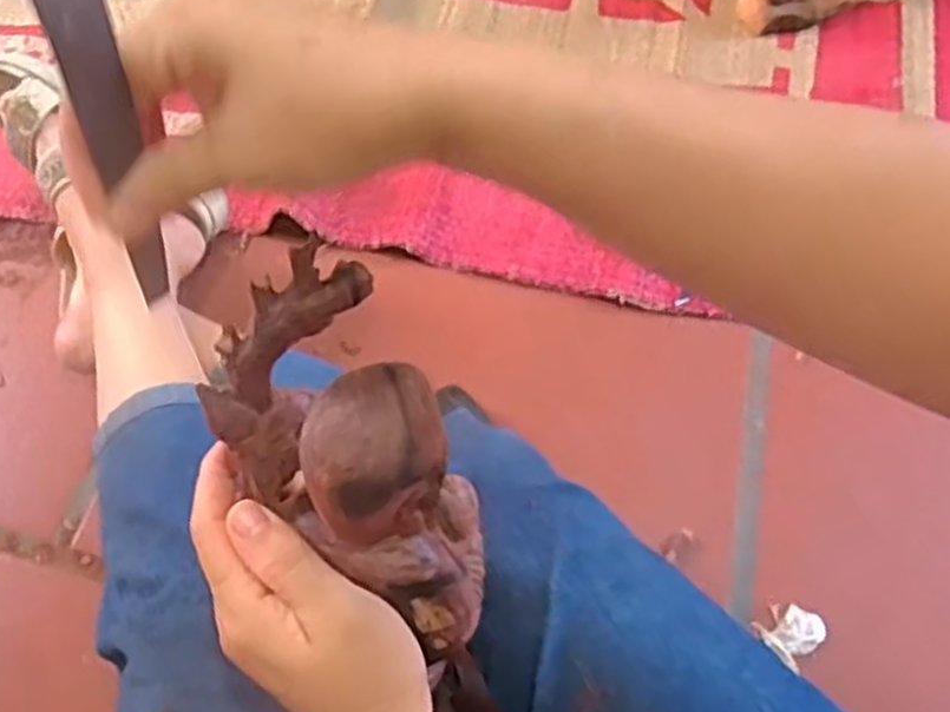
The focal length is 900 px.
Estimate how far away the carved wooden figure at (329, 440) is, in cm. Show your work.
Edge pixels: (253, 285), (451, 659)
Real size ≈ 16.1 cm
Size in pixels = √((451 − 253)² + (659 − 285)²) = 423 px
Depth = focal length × real size / size in pixels = 900 × 16.1 / 423 = 34.3 cm
